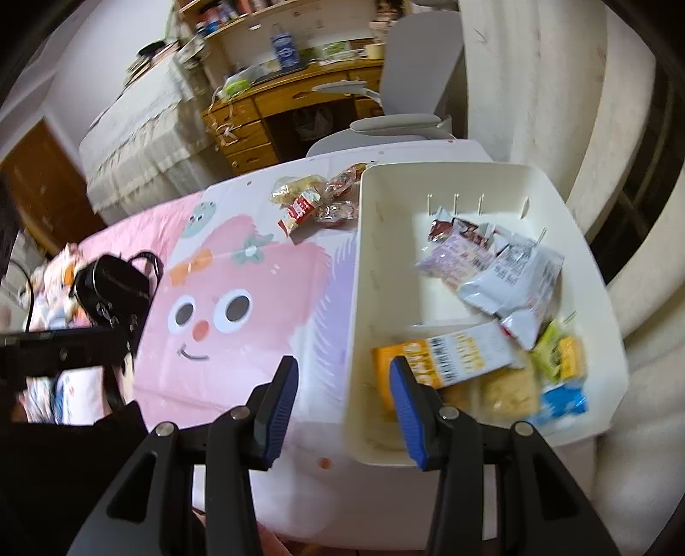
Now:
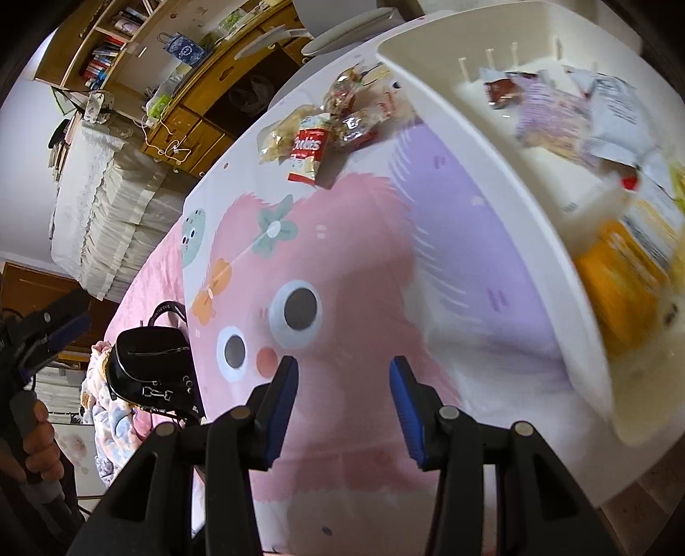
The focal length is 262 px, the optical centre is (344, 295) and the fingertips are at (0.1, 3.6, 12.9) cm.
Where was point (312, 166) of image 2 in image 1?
[292, 225]
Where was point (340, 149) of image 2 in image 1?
[316, 222]
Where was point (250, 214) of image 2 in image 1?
[243, 231]
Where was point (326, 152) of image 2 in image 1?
[306, 220]
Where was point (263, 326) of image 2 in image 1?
[210, 307]
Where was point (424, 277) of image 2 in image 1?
[312, 325]
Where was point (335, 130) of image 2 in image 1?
[318, 209]
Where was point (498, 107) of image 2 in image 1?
[432, 240]
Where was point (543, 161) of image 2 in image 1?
[434, 289]
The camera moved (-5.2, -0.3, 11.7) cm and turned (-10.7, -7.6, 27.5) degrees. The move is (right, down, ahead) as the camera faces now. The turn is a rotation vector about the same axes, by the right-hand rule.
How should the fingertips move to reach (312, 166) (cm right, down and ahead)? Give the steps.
Same point in image 1: (292, 225)
Lens distortion: too large to triangulate
Depth ≈ 23.6 cm
Right of the camera ≈ -3.1 cm
Down from the camera ≈ -12.8 cm
From the fingertips = (right, down, depth) - fingertips = (-3.1, -12.8, 23.6) - (0.1, 3.6, 12.9) = (-3.2, -16.4, 10.7) cm
If I closed now, would that point be between the fingertips? no
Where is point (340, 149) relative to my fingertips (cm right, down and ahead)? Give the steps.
Same point in image 1: (316, 222)
Lens distortion: too large to triangulate
Depth ≈ 24.9 cm
Right of the camera ≈ -0.4 cm
Down from the camera ≈ -15.7 cm
From the fingertips = (right, down, depth) - fingertips = (-0.4, -15.7, 24.9) - (0.1, 3.6, 12.9) = (-0.5, -19.3, 12.0) cm
If I closed now, would that point be between the fingertips? no
